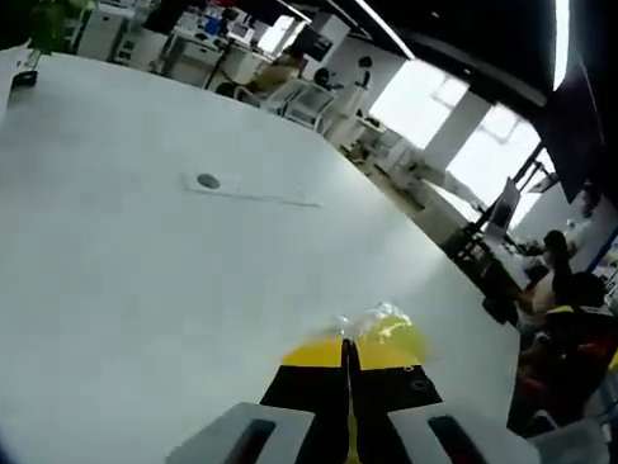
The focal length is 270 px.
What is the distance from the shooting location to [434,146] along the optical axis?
460.5 cm

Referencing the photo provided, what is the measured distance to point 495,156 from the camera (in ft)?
12.681

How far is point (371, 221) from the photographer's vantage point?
66.6cm

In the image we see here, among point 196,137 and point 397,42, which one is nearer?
point 196,137

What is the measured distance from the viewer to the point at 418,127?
15.696 feet

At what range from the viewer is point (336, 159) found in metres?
0.978

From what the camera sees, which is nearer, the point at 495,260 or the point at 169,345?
the point at 169,345

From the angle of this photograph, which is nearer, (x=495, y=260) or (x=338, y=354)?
(x=338, y=354)

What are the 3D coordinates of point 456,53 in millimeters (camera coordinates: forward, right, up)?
(3306, 2397, 3029)

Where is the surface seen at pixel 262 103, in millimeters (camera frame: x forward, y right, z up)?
(2194, -453, 1135)

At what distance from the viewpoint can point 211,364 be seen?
8.01 inches

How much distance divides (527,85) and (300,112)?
3504 mm

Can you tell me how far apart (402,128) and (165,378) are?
568.0 cm

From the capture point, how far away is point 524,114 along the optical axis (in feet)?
11.070

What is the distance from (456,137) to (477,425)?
5.406m

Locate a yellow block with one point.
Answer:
(376, 340)

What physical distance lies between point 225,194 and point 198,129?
0.788 feet

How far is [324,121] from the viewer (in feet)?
11.175
